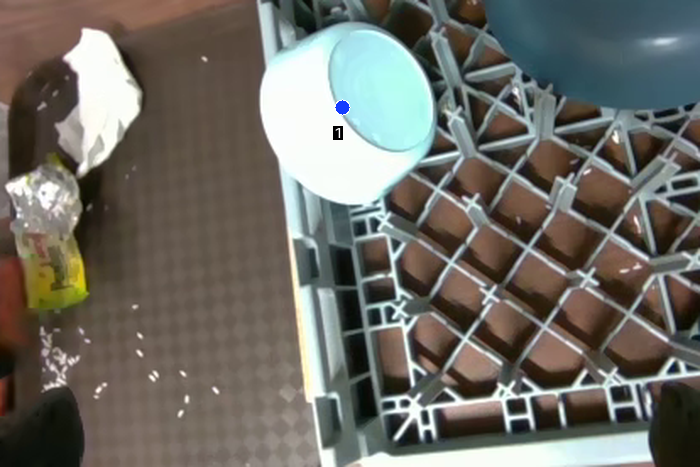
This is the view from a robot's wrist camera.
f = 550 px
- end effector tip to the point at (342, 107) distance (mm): 248
